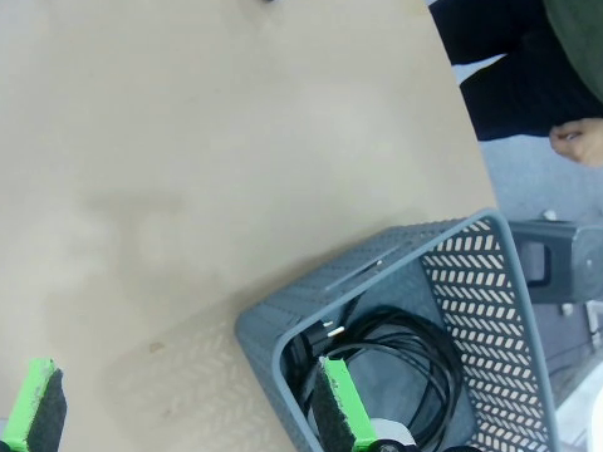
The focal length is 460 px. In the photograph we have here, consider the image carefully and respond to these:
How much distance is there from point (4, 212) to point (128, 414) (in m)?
0.224

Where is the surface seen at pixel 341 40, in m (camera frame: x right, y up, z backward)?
(0.035, 0.169, -0.394)

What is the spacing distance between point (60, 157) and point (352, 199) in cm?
27.5

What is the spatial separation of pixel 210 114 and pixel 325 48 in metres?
0.119

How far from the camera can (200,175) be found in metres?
0.390

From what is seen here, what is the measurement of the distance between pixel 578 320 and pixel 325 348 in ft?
5.337

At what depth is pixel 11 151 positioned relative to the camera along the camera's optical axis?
14.89 inches

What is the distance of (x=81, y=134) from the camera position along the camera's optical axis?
398 millimetres

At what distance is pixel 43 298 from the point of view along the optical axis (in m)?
0.380

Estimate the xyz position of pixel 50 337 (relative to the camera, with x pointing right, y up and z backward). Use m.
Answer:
(-0.237, -0.101, -0.378)

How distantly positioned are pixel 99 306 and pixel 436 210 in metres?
0.309

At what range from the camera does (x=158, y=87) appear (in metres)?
0.399

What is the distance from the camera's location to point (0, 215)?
0.374 m

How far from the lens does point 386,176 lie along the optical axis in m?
0.382

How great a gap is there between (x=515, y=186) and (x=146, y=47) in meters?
1.555

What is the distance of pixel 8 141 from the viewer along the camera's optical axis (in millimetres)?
377

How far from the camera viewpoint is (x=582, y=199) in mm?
1642

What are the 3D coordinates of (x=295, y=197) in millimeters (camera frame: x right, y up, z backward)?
(-5, 24, -384)
